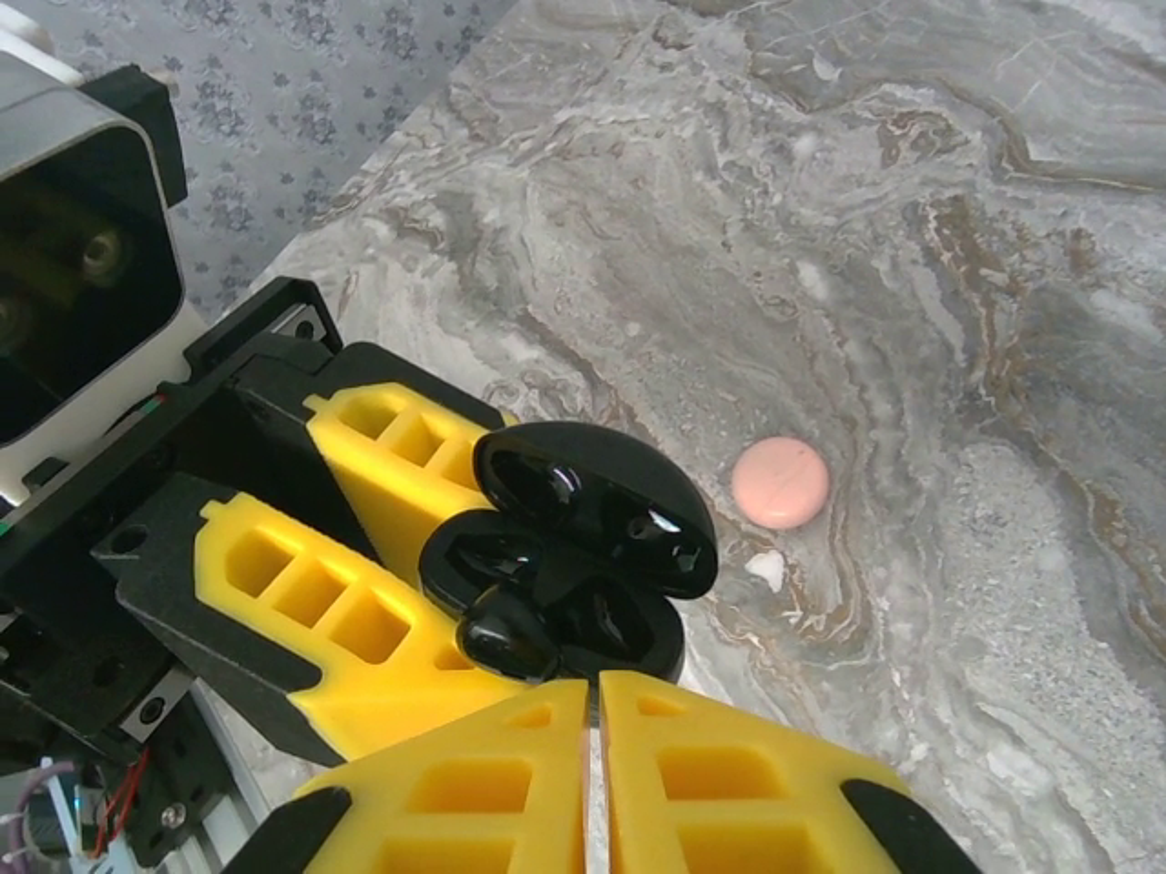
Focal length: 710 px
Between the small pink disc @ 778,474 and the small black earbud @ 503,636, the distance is 28.4 cm.
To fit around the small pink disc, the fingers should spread 4.7 cm.
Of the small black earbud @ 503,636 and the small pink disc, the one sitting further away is the small pink disc.
